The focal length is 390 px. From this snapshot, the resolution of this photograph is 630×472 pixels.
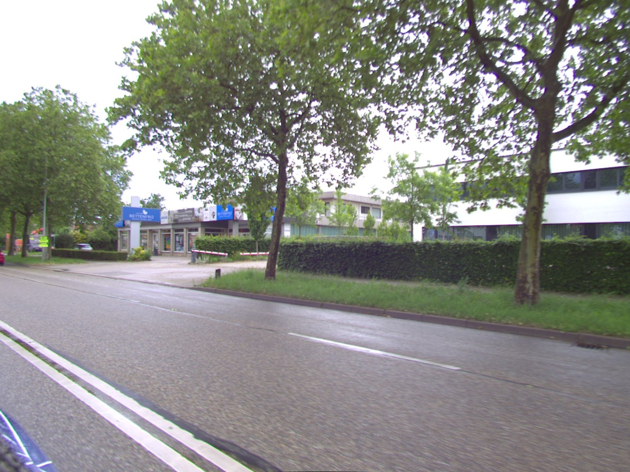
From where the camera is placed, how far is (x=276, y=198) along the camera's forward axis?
17354mm

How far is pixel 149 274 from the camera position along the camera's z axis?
21.9m

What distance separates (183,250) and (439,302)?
1521 inches

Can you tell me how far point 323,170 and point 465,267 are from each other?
7280 mm

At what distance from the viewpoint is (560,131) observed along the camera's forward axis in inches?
351

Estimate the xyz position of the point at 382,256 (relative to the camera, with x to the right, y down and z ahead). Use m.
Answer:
(2.91, 0.83, 16.68)

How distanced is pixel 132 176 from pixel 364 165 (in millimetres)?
30165

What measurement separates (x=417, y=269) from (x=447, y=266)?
4.01 ft

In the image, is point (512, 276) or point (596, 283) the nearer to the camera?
point (596, 283)

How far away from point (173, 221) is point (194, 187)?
2961cm

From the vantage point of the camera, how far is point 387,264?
650 inches

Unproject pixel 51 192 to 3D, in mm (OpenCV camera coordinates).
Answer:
(-21832, -3514, 33077)

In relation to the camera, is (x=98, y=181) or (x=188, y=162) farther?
(x=98, y=181)

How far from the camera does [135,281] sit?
18.5 metres

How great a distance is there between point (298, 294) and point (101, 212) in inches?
1155

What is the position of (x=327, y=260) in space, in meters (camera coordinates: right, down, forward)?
(0.62, 1.15, 18.64)

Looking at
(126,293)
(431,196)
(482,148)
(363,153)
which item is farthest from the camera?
(431,196)

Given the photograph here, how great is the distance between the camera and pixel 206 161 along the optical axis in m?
17.5

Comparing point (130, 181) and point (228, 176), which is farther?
point (130, 181)

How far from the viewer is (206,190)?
57.2ft

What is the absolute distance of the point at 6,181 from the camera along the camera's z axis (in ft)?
104

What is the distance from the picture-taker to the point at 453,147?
12479 millimetres

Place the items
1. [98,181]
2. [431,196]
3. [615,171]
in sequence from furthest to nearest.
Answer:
[98,181]
[615,171]
[431,196]
